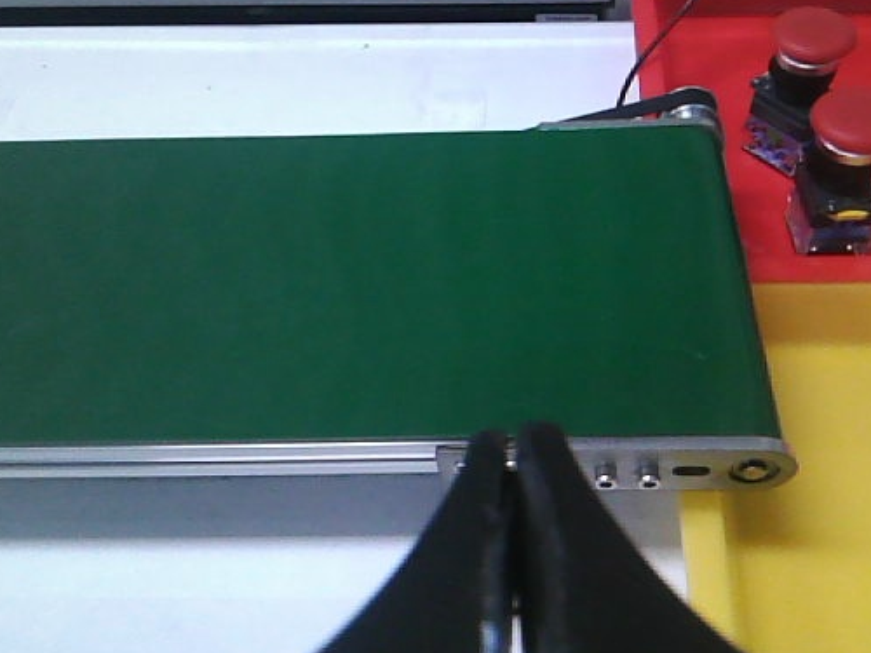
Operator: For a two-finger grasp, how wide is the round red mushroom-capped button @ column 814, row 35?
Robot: It measures about 3.5 centimetres.
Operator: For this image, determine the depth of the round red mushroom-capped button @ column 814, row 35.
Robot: Maybe 39.3 centimetres.
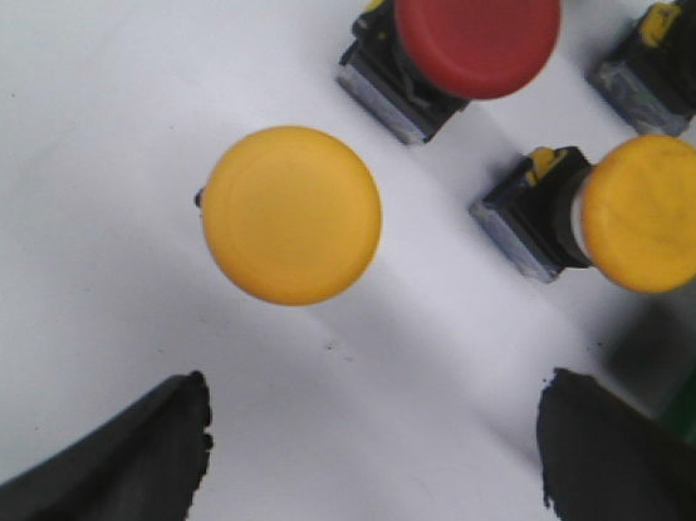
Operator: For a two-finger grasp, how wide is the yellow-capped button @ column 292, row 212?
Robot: It measures about 3.7 centimetres.
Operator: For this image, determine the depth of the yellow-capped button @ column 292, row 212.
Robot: Maybe 12.9 centimetres.
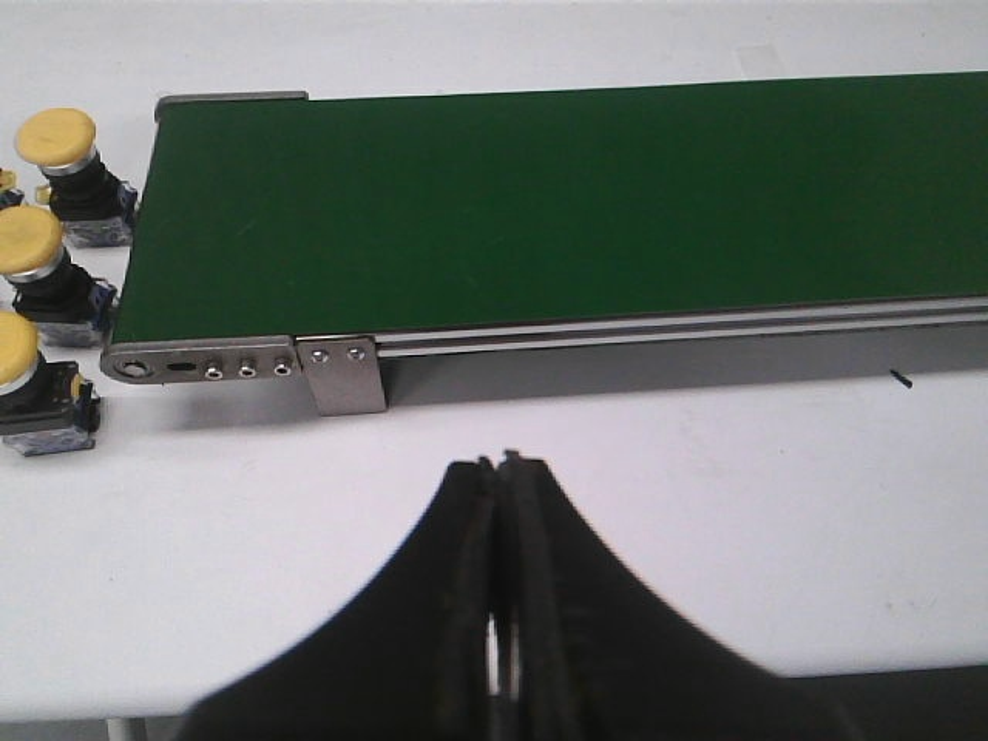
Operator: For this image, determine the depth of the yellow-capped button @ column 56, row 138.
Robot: Maybe 37.8 centimetres.
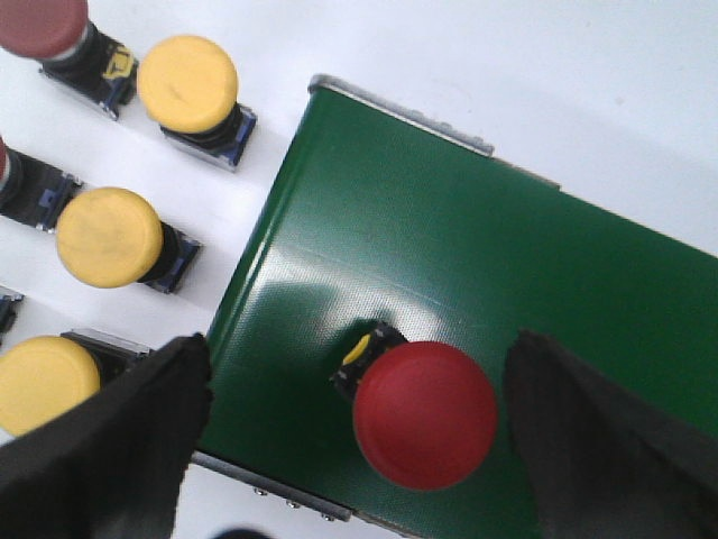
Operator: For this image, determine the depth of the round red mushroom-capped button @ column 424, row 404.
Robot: Maybe 15.1 centimetres.
